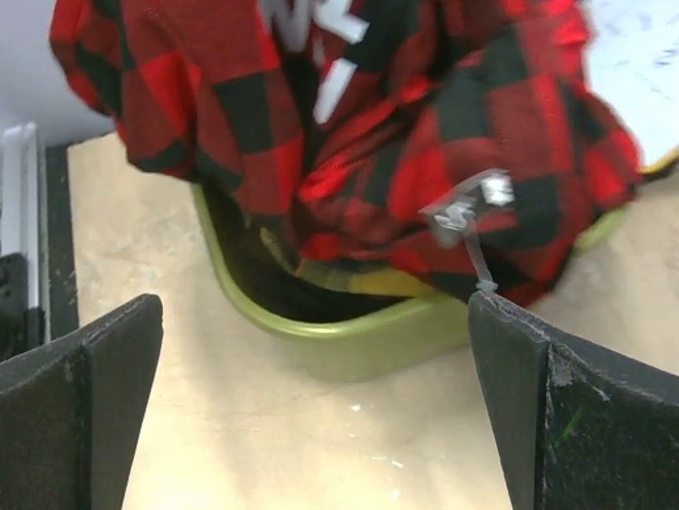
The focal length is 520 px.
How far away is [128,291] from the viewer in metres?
0.50

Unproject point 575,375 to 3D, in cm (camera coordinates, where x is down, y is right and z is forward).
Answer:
(2.1, 4.0, 9.0)

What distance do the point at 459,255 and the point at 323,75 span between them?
10.4cm

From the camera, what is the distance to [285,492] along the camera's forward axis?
1.322 feet

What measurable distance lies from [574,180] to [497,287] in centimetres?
6.6

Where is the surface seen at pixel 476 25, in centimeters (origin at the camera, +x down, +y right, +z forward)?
(-10.0, 6.0, 22.5)

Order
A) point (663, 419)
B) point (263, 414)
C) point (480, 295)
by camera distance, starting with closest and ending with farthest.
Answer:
1. point (663, 419)
2. point (480, 295)
3. point (263, 414)

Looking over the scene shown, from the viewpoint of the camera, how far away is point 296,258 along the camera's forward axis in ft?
1.17

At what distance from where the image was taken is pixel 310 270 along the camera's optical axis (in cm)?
35.6

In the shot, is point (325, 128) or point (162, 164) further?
point (162, 164)

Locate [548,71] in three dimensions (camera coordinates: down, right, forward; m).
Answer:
(-0.073, 0.083, 0.205)

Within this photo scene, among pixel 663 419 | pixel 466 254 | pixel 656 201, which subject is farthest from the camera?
pixel 656 201

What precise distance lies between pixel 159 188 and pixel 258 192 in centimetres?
34.8

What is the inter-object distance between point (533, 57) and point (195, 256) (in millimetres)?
394

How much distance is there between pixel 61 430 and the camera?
0.09m

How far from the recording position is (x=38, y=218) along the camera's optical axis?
22.06 inches

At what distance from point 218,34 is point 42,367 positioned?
163 millimetres

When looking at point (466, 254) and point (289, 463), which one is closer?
point (466, 254)

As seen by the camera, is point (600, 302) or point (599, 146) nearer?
point (599, 146)

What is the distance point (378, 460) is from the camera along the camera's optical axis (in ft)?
1.35

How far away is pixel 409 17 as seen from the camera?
0.725 ft

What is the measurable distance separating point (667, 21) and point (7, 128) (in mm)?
742

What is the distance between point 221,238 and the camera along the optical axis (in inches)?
13.07
